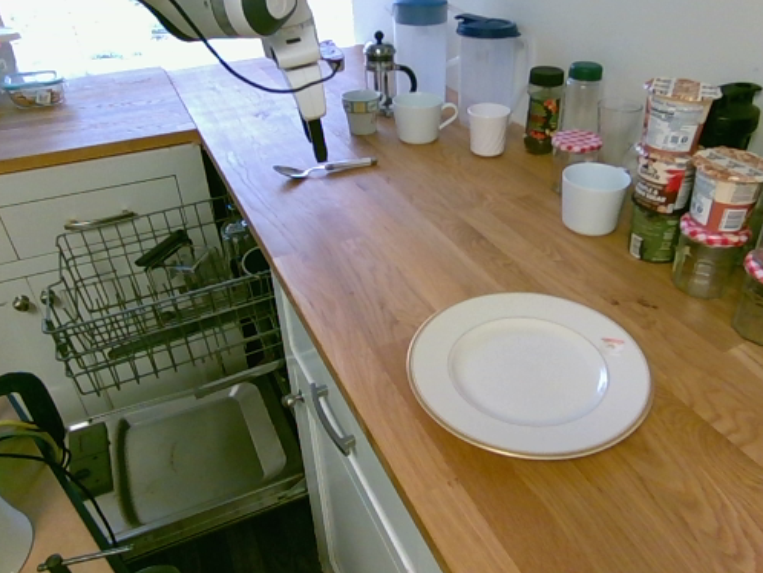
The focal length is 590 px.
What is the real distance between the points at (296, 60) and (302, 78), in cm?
2.6
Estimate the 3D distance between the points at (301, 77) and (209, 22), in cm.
13.9
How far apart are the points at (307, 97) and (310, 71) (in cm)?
3.7
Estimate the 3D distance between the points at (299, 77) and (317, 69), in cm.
2.9
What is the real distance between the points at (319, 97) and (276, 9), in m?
0.135
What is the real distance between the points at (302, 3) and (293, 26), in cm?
3.6
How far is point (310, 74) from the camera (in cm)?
86.0
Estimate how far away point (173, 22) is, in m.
0.795
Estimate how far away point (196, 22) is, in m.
0.787
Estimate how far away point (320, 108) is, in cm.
88.5
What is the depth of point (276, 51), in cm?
85.2
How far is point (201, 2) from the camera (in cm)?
76.7
